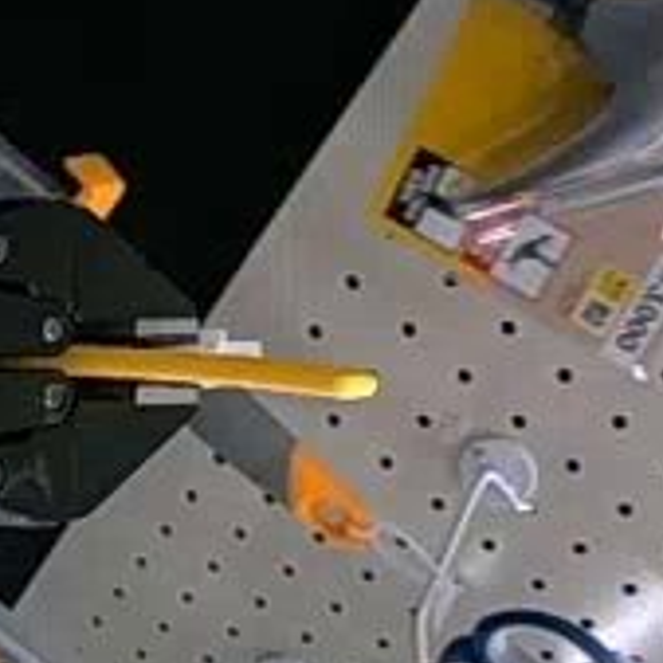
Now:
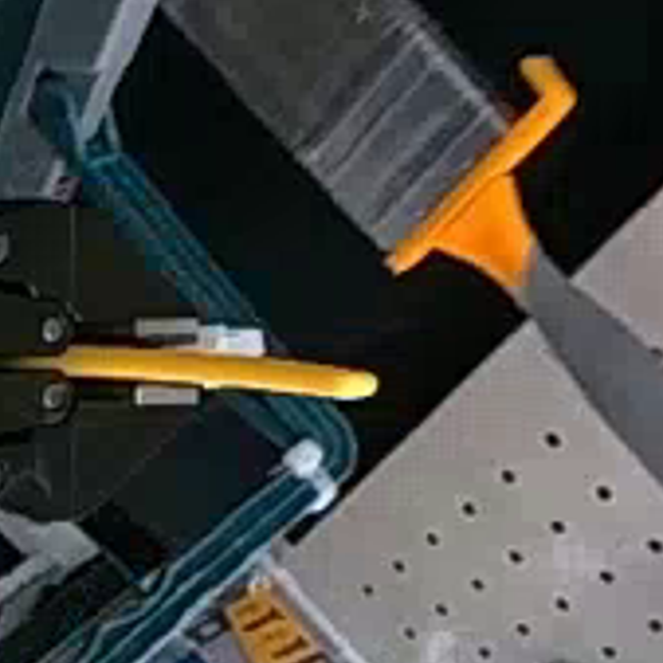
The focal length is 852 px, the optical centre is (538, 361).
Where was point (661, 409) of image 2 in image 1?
[227, 413]
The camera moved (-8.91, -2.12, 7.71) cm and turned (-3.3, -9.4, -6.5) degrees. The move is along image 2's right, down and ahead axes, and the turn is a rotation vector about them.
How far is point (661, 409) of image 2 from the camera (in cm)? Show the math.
In image 1: (227, 413)
Lens distortion: small
Corrected for the turn = (227, 413) rotated by (3.3, 9.4, 6.5) degrees = (377, 336)
Disparity in x = 377 − 661 = -284 px
Pixels from centre = 377 − 538 = -161 px
Depth = (focal length × move right − pixels from centre × move ahead) ÷ disparity = (852 × (-8.91) − (-161) × 7.71) ÷ (-284) = (-7591.32 − (-1241.31)) ÷ (-284) = -6350.01 ÷ (-284) = 22.4 cm
